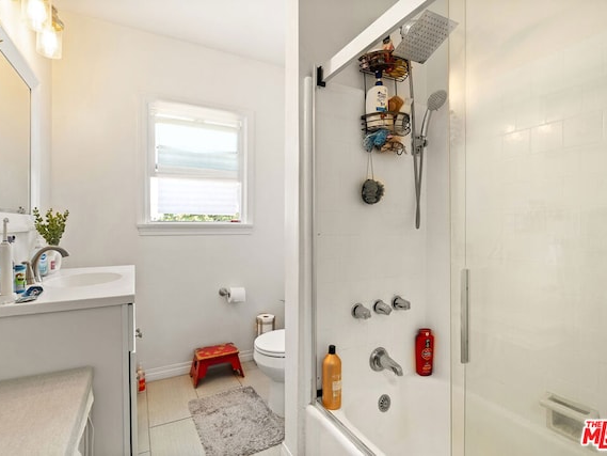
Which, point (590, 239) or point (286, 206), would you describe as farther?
point (286, 206)

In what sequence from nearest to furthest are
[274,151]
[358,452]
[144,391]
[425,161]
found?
[358,452] → [425,161] → [144,391] → [274,151]

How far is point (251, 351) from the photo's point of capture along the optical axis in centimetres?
274

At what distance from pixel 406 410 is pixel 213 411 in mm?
1154

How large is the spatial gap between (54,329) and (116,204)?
4.26 ft

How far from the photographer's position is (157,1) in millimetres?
2066

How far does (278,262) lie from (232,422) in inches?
52.2

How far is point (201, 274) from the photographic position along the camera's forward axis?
2544mm

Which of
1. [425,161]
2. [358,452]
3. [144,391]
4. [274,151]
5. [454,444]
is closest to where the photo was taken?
[358,452]

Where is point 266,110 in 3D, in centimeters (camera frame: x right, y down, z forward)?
(-33, -103, 282)

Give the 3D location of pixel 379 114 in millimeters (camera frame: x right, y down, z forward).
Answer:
(353, -530, 1526)

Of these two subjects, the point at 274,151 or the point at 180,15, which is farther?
the point at 274,151

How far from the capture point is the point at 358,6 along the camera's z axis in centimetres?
160

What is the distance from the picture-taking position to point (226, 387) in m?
2.28

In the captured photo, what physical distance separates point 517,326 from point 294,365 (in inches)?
38.1

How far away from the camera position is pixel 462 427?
1.33 m

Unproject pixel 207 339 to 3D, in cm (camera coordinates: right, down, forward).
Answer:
(-78, 89, 256)

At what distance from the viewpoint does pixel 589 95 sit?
1.17 m

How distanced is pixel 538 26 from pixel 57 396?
7.28 feet

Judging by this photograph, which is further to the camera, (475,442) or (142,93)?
(142,93)

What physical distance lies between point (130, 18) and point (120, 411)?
8.02ft

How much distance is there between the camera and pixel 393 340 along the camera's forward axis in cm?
169

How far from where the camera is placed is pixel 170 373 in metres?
2.40
